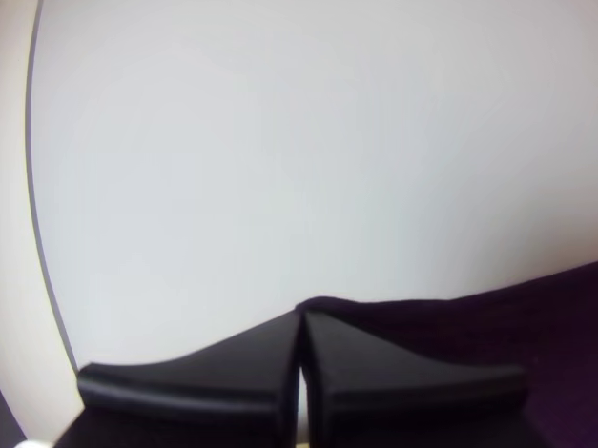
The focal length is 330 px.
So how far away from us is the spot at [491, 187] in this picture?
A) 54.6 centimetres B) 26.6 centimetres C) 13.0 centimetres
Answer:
A)
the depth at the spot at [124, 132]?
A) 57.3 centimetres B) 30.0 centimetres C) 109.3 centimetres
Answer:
A)
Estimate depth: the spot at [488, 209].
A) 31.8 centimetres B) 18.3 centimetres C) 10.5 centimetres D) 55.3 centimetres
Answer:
D)
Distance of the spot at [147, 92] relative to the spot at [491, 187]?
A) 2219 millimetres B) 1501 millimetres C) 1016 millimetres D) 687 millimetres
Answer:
D)
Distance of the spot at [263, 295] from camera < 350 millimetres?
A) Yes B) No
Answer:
B)
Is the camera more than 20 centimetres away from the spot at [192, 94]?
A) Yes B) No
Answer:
A)
